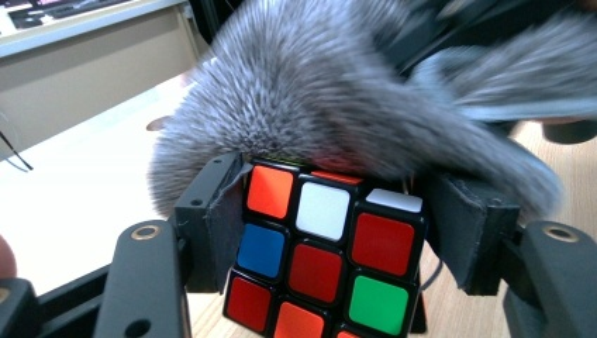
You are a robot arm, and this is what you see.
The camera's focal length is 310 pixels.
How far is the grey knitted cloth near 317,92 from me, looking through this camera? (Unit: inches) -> around 4 inches
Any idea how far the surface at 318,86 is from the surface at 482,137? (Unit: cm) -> around 5 centimetres
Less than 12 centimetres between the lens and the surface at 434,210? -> yes
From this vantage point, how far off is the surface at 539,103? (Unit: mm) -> around 89 millimetres
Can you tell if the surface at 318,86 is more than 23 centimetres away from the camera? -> no
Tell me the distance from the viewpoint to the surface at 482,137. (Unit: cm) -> around 9 centimetres
